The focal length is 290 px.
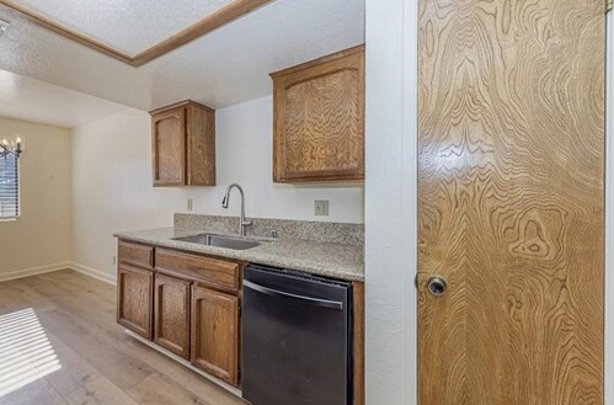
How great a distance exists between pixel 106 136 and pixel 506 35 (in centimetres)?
465

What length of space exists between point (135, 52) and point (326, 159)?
4.73ft

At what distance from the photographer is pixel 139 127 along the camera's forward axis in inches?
139

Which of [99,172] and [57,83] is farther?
[99,172]

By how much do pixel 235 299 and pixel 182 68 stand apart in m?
1.63

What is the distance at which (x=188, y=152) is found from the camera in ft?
8.58

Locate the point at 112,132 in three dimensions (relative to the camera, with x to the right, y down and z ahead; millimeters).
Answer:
(-2846, -1024, 3853)

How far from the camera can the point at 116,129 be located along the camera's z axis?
3.80m

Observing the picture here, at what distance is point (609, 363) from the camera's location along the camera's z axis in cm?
102

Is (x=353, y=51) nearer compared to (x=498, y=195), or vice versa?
(x=498, y=195)

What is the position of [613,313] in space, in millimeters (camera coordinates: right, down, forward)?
(931, 341, 1017)

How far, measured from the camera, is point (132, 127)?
3620mm

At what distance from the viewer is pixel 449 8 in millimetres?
1180

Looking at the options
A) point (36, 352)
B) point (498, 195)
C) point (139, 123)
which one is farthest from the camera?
point (139, 123)

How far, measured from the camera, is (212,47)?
5.58ft

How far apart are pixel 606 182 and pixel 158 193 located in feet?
11.9

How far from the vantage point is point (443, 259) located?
3.96ft

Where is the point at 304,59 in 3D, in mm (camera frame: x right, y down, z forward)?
(-35, -941, 1892)

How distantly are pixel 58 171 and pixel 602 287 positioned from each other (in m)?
6.03

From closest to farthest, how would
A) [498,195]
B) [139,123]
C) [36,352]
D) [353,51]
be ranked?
[498,195]
[353,51]
[36,352]
[139,123]

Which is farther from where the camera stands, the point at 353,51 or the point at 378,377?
the point at 353,51

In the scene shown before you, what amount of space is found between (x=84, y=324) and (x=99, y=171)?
2.42m

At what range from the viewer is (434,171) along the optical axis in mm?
1215
